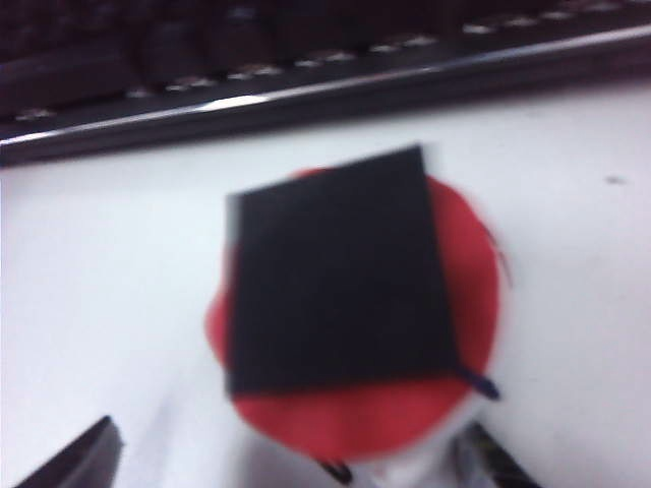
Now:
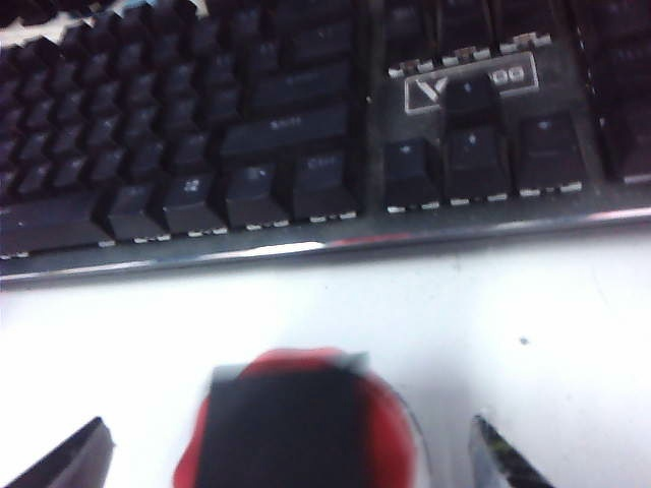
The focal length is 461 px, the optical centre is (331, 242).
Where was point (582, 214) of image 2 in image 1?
out of view
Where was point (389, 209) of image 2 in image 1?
[463, 29]
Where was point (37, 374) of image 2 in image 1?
[55, 239]
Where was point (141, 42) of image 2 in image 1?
out of view
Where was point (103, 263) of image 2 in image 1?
[131, 115]
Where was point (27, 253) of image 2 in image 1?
[46, 111]
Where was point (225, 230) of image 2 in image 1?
[271, 69]
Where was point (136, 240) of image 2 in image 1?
[168, 87]
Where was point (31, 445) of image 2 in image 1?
[49, 306]
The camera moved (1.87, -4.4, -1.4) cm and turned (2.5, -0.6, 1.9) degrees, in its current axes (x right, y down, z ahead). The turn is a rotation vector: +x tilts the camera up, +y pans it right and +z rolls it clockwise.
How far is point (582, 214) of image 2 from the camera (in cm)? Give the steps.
In image 1: out of view, so can't triangulate
Estimated depth ≈ 12.5 cm
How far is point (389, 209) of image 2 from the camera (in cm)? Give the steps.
In image 1: (463, 29)
Lens distortion: small
Without the rotation = (463, 29) rotated by (-2.5, 0.6, -1.9) degrees = (459, 48)
Disparity in y = 48 − 209 = -161 px
Pixels from centre = 48 − 242 = -194 px
Depth = (focal length × move down − pixels from centre × move ahead) ÷ disparity = (461 × (-4.4) − (-194) × (-1.4)) ÷ (-161) = (-2028.4 − 271.6) ÷ (-161) = -2300 ÷ (-161) = 14.3 cm
